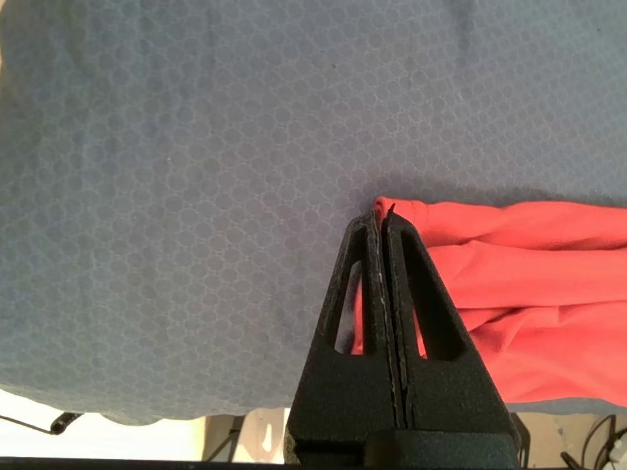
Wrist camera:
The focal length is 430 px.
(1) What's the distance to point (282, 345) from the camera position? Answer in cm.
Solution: 20.9 centimetres from the camera.
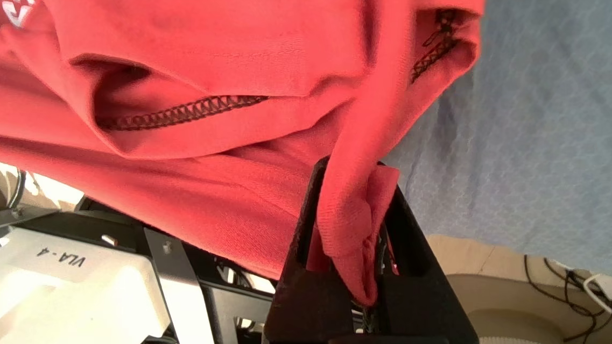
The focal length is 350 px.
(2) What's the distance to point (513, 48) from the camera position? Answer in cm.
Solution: 12.7 centimetres from the camera.
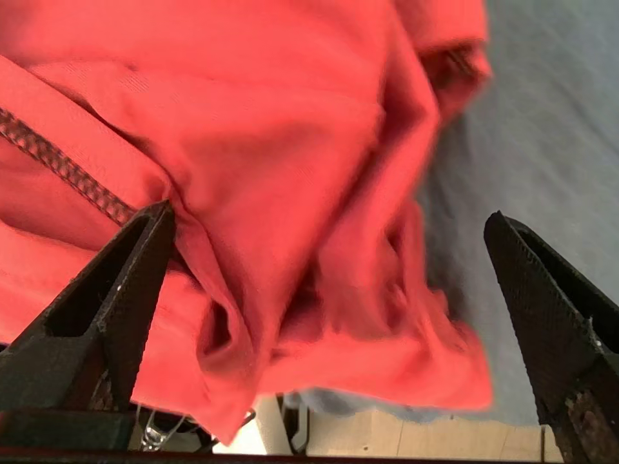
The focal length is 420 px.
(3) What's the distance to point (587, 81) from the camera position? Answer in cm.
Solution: 12.0 centimetres from the camera.
